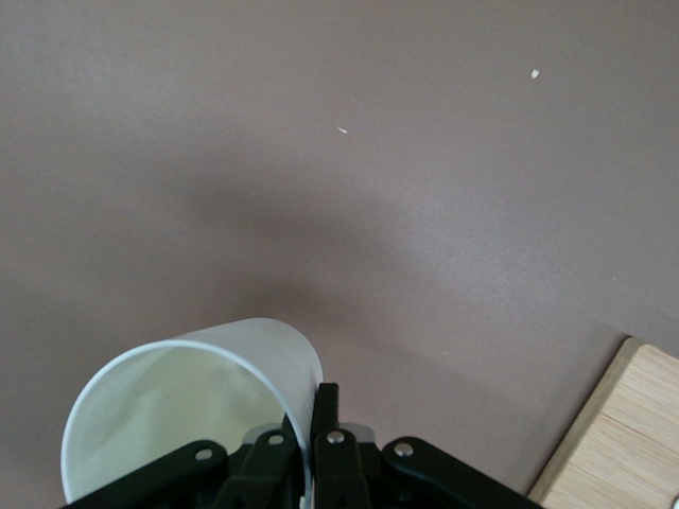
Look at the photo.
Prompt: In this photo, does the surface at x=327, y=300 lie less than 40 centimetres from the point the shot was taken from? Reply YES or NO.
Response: YES

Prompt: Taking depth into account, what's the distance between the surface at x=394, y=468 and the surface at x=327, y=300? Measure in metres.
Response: roughly 0.177 metres

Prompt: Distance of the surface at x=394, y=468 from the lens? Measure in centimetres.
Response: About 10.4 centimetres.

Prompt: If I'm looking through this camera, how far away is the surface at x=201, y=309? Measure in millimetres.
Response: It's roughly 284 millimetres from the lens.

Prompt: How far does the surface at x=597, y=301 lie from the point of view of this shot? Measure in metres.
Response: I'd say 0.265 metres.

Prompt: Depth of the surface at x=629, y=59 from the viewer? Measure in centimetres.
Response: Its depth is about 25.4 centimetres.

